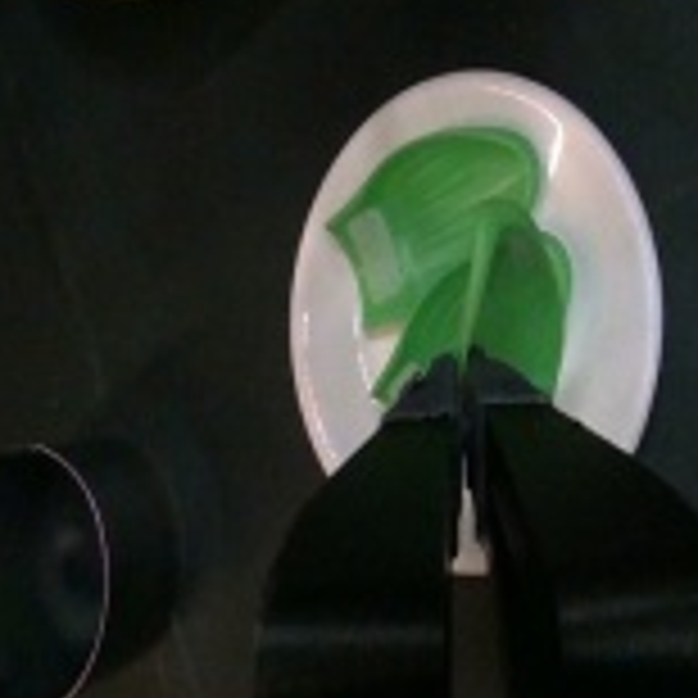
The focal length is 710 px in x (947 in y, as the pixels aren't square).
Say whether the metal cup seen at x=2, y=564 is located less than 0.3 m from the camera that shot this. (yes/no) Yes
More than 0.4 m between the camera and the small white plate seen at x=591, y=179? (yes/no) No
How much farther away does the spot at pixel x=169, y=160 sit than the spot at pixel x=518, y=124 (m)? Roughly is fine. Behind the spot at pixel x=518, y=124, at a greater camera distance, sits the spot at pixel x=169, y=160, by 0.05 m.
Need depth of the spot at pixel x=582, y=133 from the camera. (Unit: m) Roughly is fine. From the viewpoint of this photo, the spot at pixel x=582, y=133 is 0.18 m away.
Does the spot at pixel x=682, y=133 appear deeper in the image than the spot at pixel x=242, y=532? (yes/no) No
